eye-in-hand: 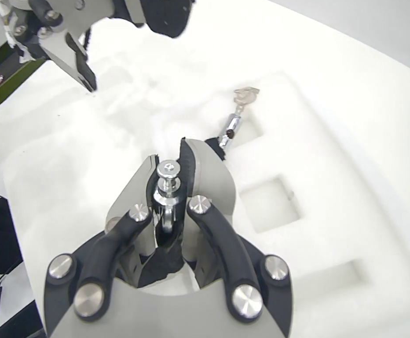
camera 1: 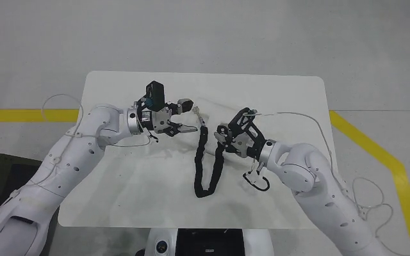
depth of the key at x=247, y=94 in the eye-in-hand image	27 centimetres
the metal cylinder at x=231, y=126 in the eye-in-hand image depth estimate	26 centimetres
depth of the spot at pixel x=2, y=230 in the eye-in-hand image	58 centimetres
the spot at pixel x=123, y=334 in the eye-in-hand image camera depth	5 centimetres
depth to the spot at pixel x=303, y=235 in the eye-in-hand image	22 centimetres
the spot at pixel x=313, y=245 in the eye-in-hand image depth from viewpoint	21 centimetres
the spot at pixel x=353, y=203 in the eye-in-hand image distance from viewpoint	22 centimetres
